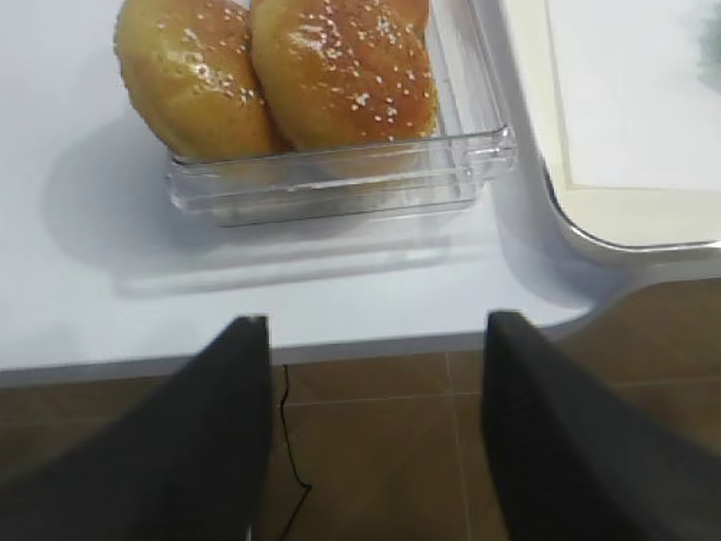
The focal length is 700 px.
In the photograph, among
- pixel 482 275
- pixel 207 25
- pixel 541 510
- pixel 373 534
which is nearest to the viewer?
pixel 541 510

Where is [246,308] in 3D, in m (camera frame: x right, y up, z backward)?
(-0.046, -0.015, -0.287)

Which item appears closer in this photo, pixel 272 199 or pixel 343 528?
pixel 272 199

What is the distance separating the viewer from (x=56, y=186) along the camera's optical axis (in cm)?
32.1

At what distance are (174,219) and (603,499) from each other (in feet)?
0.875

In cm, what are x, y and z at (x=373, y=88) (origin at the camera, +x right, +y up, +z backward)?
(0.5, 7.1, -27.3)

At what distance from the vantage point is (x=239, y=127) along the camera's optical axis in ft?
0.856

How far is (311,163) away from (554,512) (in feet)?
0.628

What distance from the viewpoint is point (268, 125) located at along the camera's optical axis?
0.270 metres

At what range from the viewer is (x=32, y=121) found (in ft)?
1.121

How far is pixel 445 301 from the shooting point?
0.285m

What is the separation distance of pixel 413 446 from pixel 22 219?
856mm

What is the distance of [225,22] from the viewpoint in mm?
271

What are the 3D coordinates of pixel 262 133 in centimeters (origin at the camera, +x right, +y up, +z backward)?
(-3.8, 5.3, -26.8)

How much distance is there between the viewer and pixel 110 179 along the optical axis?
322 mm

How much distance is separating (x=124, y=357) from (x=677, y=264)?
0.220 metres

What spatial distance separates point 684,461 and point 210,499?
5.3 cm

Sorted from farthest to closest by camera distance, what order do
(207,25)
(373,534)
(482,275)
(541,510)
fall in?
(373,534), (482,275), (207,25), (541,510)

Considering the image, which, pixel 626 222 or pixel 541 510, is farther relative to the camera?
pixel 626 222

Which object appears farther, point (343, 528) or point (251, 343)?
point (343, 528)

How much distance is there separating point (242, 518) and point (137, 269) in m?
0.210

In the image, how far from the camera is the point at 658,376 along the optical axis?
3.719 feet

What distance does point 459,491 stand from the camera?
1.053 metres
